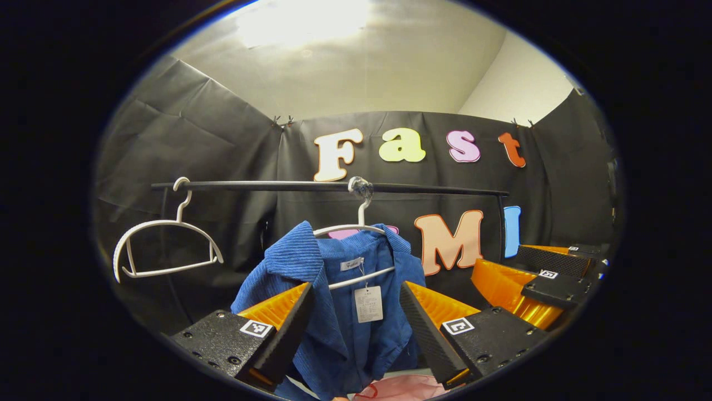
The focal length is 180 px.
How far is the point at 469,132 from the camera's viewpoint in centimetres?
83.1

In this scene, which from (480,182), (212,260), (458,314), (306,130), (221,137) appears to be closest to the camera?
(458,314)

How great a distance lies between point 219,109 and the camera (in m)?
0.517

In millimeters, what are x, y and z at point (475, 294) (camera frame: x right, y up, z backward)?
(608, -530, -623)

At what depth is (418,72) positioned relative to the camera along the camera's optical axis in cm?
128.9

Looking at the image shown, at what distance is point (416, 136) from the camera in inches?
33.17

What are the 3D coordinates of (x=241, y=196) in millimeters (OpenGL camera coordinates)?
(-536, 27, -717)

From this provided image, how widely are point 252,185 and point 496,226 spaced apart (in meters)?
0.982

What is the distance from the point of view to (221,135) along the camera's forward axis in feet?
1.850

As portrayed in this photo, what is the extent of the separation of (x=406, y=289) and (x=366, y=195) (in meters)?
0.195

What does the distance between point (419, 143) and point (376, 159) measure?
0.256 m

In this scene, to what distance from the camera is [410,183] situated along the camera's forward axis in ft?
2.612

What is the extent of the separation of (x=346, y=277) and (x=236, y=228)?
66.9cm

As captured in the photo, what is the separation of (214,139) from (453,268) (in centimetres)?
123.8

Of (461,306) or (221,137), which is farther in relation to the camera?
(221,137)

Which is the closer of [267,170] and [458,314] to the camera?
[458,314]

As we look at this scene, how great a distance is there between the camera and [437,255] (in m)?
0.688

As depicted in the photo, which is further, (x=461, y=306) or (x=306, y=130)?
(x=306, y=130)

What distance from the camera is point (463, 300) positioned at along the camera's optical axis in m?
0.638

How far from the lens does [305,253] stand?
170 millimetres

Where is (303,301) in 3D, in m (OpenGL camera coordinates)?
(-0.039, -0.086, -0.113)

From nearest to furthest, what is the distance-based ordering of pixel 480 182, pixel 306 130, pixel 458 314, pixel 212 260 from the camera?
1. pixel 458 314
2. pixel 212 260
3. pixel 480 182
4. pixel 306 130

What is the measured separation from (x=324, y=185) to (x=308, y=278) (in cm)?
17.3
